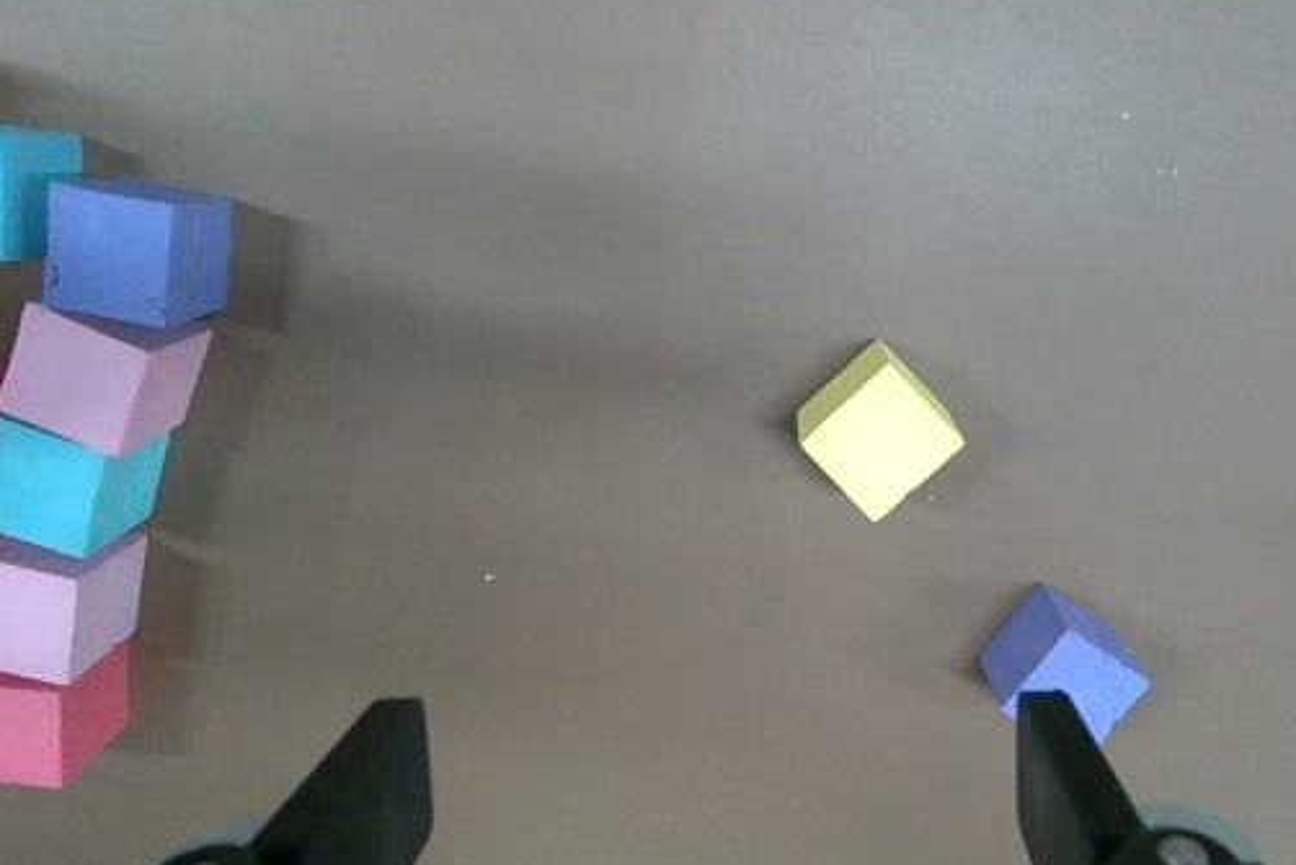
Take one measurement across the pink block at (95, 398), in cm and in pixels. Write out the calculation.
Actual size ≈ 6.4 cm
Edge pixels: (82, 442), (118, 323)
Size in pixels = √((118 - 82)² + (442 - 323)²) = 124 px
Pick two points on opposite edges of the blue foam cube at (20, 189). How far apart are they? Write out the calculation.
Actual size ≈ 6.3 cm
Edge pixels: (20, 127), (20, 256)
Size in pixels = 256 - 127 = 129 px
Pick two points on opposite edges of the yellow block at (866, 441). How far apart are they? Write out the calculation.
Actual size ≈ 6.5 cm
Edge pixels: (830, 474), (926, 387)
Size in pixels = √((926 - 830)² + (474 - 387)²) = 130 px
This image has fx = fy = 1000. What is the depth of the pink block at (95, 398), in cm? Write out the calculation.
Depth = focal length · actual size / size in pixels = 1000 · 6.4 / 124 = 51.6 cm
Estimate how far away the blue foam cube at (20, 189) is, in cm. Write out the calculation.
Depth = focal length · actual size / size in pixels = 1000 · 6.3 / 129 = 48.8 cm
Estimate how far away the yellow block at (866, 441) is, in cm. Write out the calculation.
Depth = focal length · actual size / size in pixels = 1000 · 6.5 / 130 = 50.0 cm
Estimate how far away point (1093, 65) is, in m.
0.524
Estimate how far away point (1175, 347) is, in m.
0.557
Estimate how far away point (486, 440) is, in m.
0.563
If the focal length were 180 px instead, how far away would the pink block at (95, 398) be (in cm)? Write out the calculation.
Depth = focal length · actual size / size in pixels = 180 · 6.4 / 124 = 9.3 cm
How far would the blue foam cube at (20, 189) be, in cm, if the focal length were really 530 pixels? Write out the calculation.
Depth = focal length · actual size / size in pixels = 530 · 6.3 / 129 = 25.9 cm
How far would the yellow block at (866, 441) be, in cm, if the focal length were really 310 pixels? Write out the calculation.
Depth = focal length · actual size / size in pixels = 310 · 6.5 / 130 = 15.5 cm
